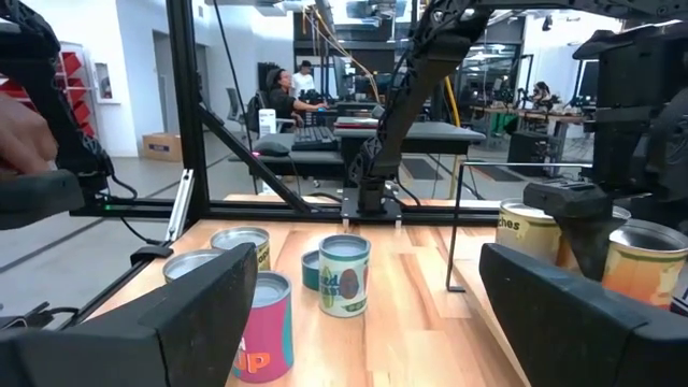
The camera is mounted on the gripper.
- Quick sanity check: pixel 596,169 more than 70 centimeters out from the camera?
- no
- Quick sanity check: pixel 87,311 more than 77 centimeters out from the camera?
- no
- Quick sanity check: pixel 541,263 more than 3.7 centimeters out from the camera?
- yes
- Quick sanity check: pixel 661,241 more than 20 centimeters out from the camera?
- yes
